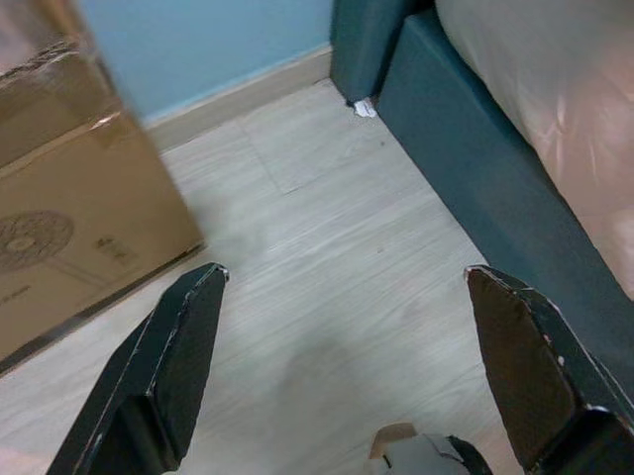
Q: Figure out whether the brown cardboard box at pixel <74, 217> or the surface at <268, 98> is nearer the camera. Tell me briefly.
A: Should be the brown cardboard box at pixel <74, 217>.
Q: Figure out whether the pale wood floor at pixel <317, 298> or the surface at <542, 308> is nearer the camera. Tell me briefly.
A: Should be the surface at <542, 308>.
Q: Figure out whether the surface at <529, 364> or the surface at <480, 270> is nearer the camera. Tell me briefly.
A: Should be the surface at <529, 364>.
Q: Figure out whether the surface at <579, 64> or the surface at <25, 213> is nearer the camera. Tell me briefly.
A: Should be the surface at <25, 213>.
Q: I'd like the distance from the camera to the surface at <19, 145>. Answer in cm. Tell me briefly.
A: Roughly 26.1 cm from the viewpoint.
